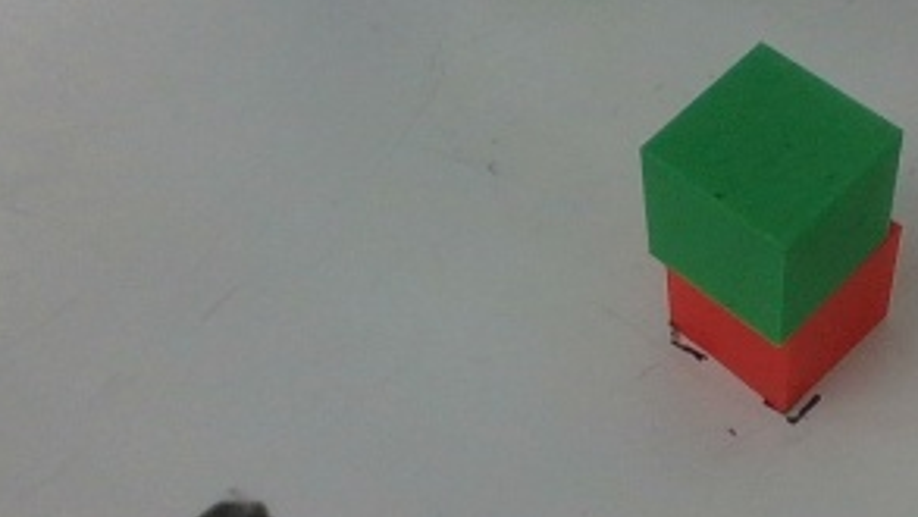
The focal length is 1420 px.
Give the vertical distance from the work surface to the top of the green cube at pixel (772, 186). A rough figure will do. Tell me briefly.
Its top is 10 centimeters up.
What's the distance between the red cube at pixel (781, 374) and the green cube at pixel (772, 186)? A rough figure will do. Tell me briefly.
It comes to 7 centimeters.
